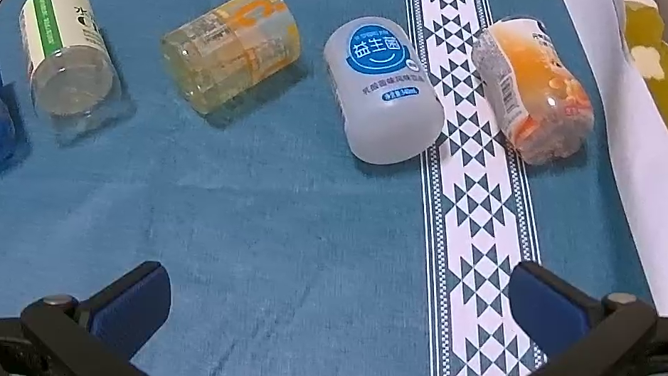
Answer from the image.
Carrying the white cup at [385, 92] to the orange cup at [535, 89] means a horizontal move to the right in the frame.
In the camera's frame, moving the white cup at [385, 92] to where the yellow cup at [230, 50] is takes 9.4 cm to the left, 3.0 cm up and 3.1 cm forward.
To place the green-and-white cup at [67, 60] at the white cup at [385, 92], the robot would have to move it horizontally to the right in the image.
